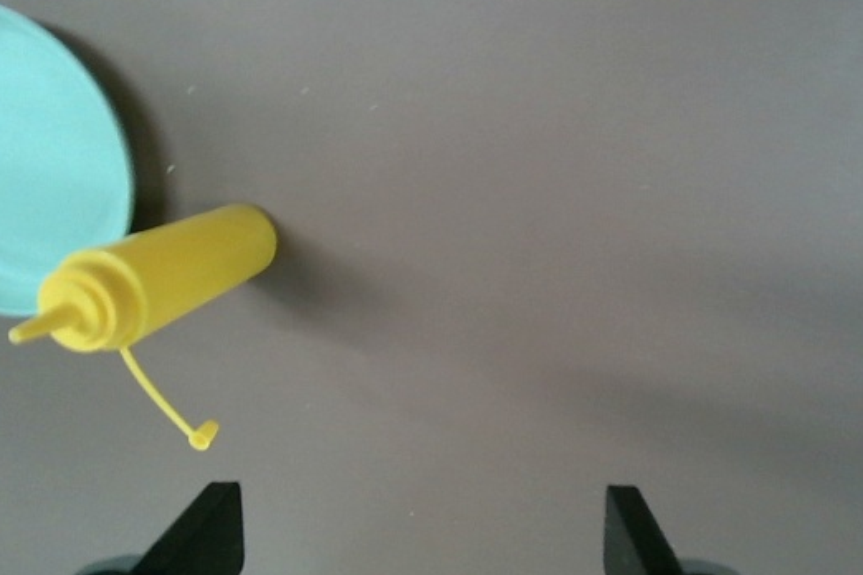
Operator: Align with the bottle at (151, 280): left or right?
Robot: Left
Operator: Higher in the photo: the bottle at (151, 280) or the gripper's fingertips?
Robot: The bottle at (151, 280)
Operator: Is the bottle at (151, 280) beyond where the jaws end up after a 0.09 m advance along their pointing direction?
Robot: Yes
